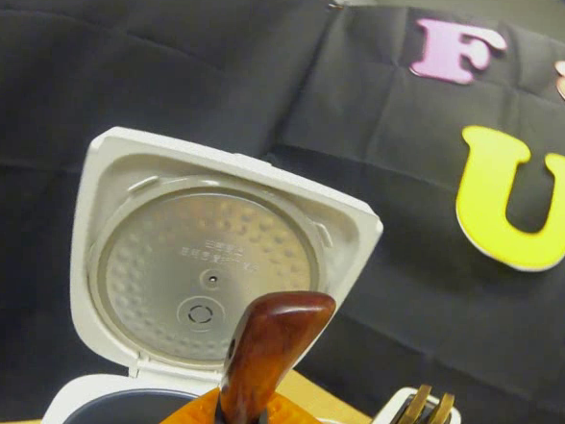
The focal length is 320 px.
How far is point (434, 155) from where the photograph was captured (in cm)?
76.4

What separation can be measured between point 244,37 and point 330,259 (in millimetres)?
939

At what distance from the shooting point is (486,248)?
61.1 cm

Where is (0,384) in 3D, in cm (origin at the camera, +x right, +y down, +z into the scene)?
(-80.5, 52.8, 46.6)

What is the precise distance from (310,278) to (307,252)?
2.9cm

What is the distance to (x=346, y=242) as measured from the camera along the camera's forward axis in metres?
0.252

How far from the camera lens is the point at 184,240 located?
0.228 metres

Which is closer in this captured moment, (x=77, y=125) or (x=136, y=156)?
(x=136, y=156)

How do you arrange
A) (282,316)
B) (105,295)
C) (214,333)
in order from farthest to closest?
(214,333)
(105,295)
(282,316)

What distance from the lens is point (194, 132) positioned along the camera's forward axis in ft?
2.709

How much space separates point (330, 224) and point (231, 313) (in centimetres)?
12.6

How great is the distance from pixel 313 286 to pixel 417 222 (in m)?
0.578

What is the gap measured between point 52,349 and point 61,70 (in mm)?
848

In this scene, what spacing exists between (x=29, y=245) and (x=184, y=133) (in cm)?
52.9

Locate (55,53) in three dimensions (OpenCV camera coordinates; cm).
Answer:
(-49.0, -45.7, 48.1)

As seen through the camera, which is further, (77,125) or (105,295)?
(77,125)

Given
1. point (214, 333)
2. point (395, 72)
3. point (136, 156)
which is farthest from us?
point (395, 72)

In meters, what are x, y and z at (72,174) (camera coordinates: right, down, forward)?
(-0.486, -0.122, 0.608)

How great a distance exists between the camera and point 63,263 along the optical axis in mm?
625

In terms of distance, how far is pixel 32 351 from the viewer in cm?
56.0

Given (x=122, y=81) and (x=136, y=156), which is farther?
(x=122, y=81)

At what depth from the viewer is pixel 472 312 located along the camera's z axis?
1.954ft

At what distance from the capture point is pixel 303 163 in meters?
0.994
